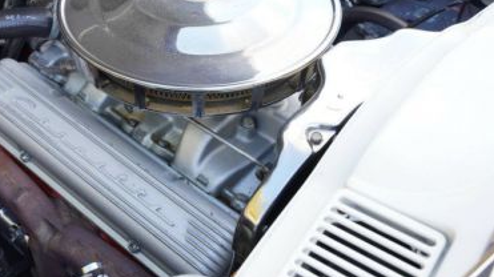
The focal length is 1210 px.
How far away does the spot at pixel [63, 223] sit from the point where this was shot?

1.80 metres.

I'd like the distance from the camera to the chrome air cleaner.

1.69 metres.

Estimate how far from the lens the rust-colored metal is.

1.80 metres.

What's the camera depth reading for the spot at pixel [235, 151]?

1.74 metres.

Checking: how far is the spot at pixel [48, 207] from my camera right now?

1.81 metres.

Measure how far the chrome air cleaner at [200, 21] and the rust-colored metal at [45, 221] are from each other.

0.38 metres.

